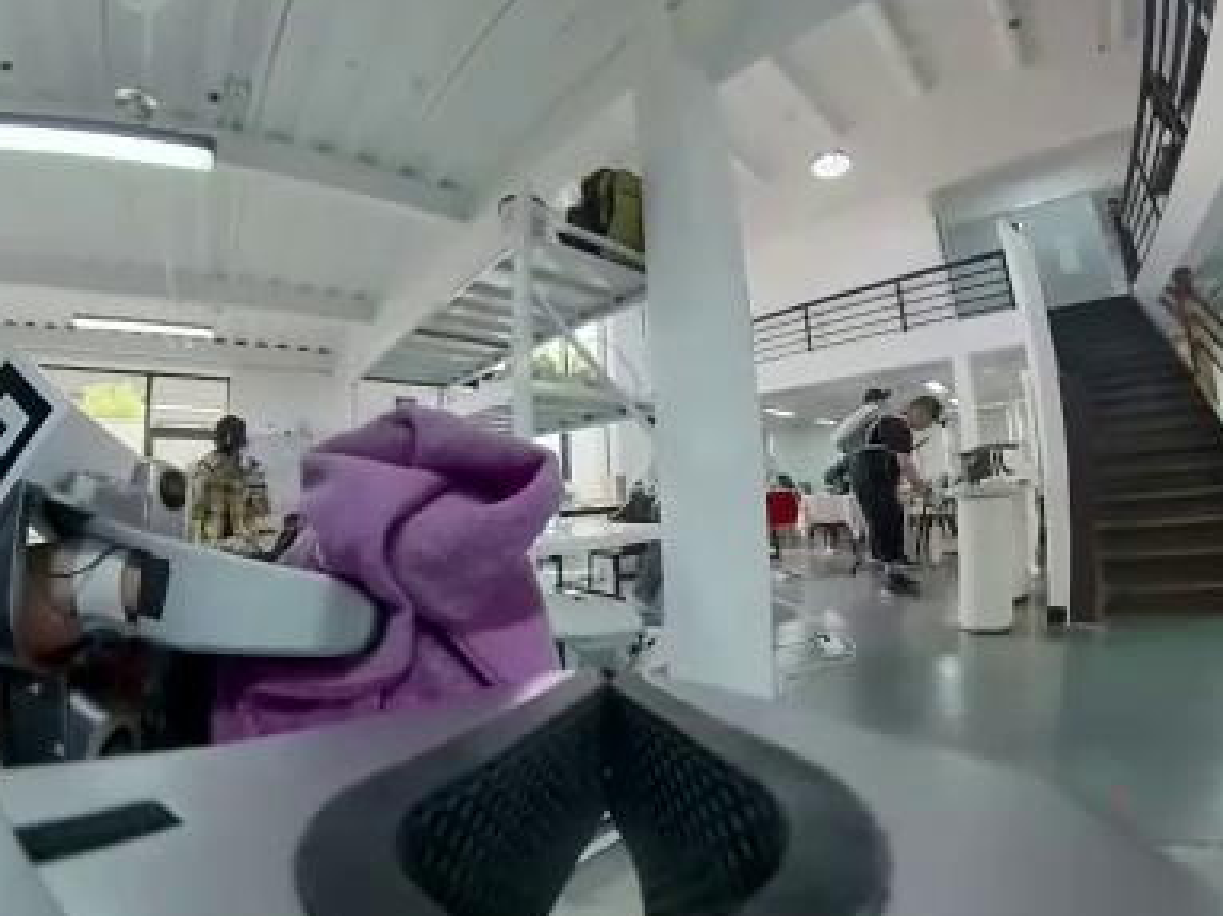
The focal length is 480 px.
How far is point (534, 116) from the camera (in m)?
2.038
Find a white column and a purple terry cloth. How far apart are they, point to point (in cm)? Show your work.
White column: pixel (700, 327), depth: about 135.4 cm
Purple terry cloth: pixel (467, 585), depth: about 15.4 cm
Gap across the image: about 47.0 cm
Depth gap = 135.4 - 15.4 = 120.0 cm
Total distance = sqrt(gap across the image^2 + depth gap^2) = sqrt(47.0^2 + 120.0^2) = 128.9 cm
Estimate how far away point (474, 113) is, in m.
1.969
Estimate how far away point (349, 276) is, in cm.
349.4
